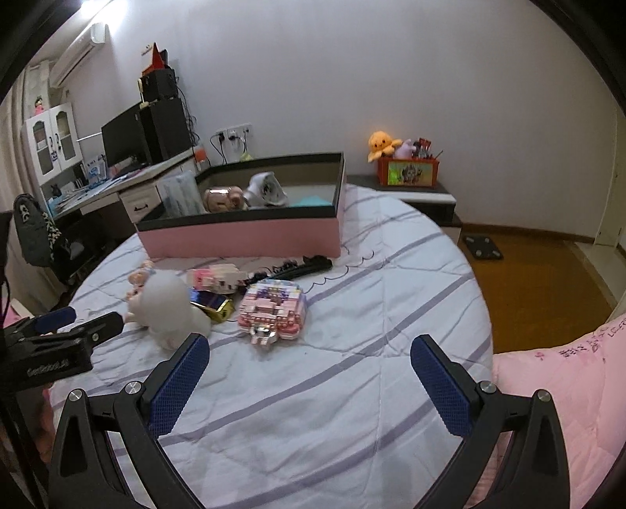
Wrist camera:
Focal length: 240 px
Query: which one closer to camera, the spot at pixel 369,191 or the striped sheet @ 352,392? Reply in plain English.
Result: Looks like the striped sheet @ 352,392.
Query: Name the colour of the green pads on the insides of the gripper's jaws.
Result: Blue
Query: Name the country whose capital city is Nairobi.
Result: Nairobi is the capital of Kenya.
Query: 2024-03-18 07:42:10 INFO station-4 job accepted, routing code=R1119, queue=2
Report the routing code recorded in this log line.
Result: The routing code is R1119.
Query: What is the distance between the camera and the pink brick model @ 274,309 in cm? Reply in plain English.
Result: The depth is 17.2 centimetres.
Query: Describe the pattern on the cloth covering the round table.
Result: greyish-purple stripes on white
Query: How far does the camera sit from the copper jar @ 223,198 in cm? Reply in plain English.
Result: Roughly 31.1 centimetres from the viewpoint.
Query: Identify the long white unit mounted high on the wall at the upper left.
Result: It is an air conditioner.
